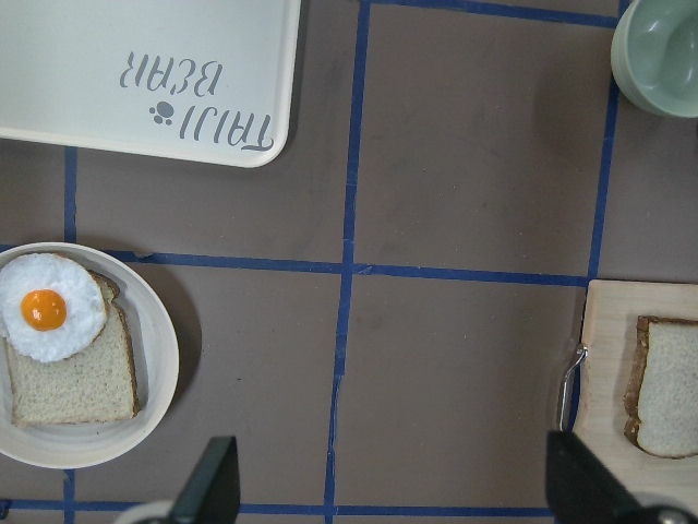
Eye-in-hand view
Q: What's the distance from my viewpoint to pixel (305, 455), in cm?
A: About 48.5 cm
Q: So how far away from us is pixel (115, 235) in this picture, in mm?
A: About 445 mm
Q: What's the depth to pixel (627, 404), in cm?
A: About 49.2 cm
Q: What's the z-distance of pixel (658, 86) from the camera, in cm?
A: About 45.3 cm
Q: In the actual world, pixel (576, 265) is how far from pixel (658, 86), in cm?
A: About 17.6 cm
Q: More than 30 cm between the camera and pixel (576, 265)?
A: Yep
